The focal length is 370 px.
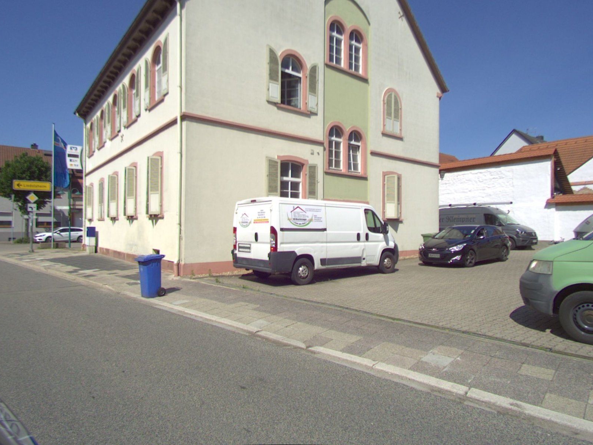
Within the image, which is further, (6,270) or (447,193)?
(447,193)

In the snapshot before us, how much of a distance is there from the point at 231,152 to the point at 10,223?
3606 centimetres

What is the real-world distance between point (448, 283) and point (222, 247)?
20.9 ft

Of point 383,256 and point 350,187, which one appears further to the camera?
point 350,187

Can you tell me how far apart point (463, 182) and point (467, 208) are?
3.28m

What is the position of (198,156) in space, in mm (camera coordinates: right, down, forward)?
(-2847, -1857, 10688)

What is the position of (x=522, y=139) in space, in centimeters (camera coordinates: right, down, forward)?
(2959, -1047, 4903)

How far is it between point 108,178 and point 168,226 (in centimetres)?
729

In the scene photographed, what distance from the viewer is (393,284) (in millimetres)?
9426

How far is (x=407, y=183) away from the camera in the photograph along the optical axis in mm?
17278

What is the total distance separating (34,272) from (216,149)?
853 centimetres

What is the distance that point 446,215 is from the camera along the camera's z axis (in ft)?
78.1

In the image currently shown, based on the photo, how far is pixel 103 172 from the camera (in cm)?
1838

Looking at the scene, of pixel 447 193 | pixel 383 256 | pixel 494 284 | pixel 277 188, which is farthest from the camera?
pixel 447 193

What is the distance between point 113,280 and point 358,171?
32.9 ft

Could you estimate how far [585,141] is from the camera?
36.6 meters

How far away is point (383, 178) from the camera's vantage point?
52.9 ft

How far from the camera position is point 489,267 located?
44.8ft

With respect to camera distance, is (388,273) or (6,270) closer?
(388,273)

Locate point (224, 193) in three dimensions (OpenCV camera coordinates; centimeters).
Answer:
(-221, -88, 1122)

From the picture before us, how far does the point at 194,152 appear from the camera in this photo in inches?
417

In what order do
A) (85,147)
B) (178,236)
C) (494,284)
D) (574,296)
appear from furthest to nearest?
(85,147), (178,236), (494,284), (574,296)

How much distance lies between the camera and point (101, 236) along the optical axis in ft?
60.9
